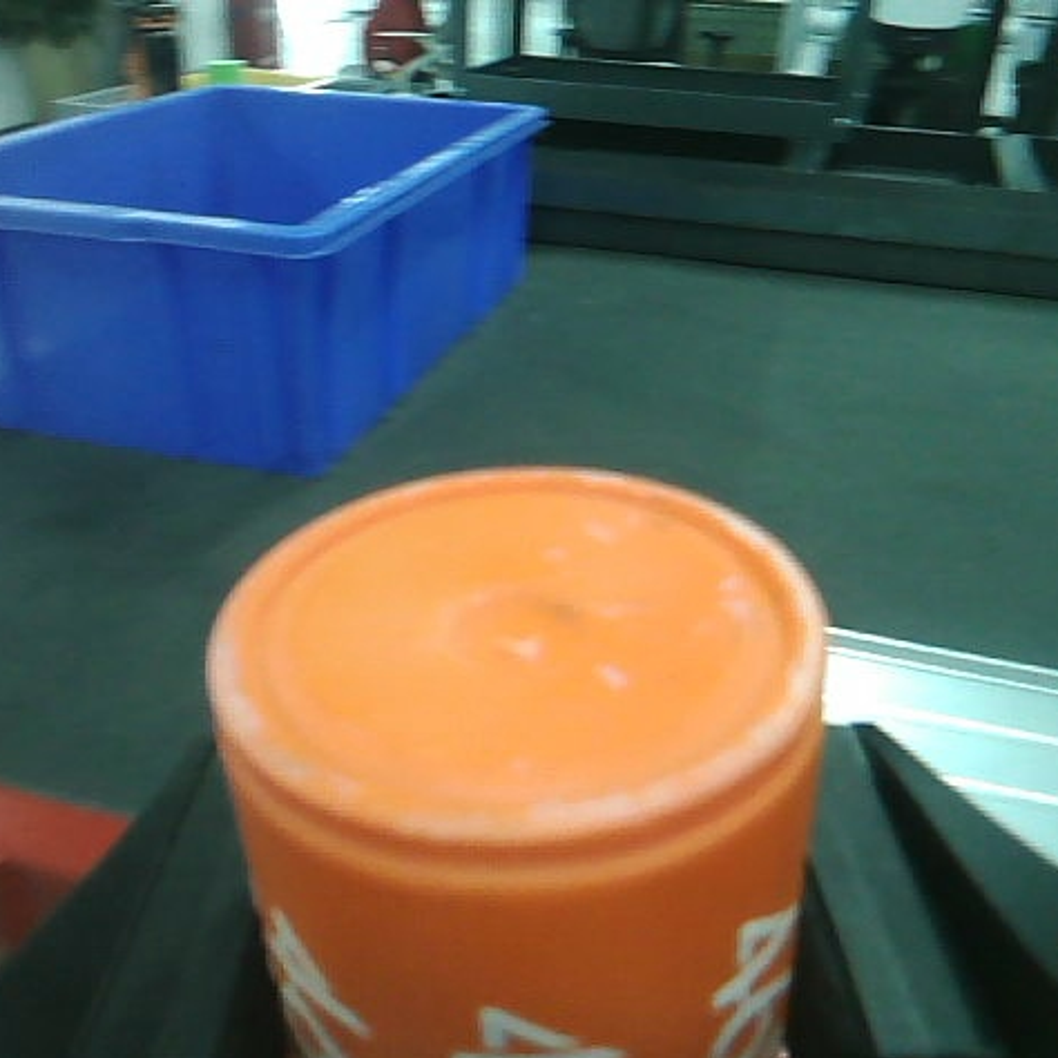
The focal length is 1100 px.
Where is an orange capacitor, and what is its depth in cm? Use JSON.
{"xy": [516, 739], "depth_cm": 7.4}
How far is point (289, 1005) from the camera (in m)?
0.114
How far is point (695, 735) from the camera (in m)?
0.074
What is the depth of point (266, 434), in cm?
71.3
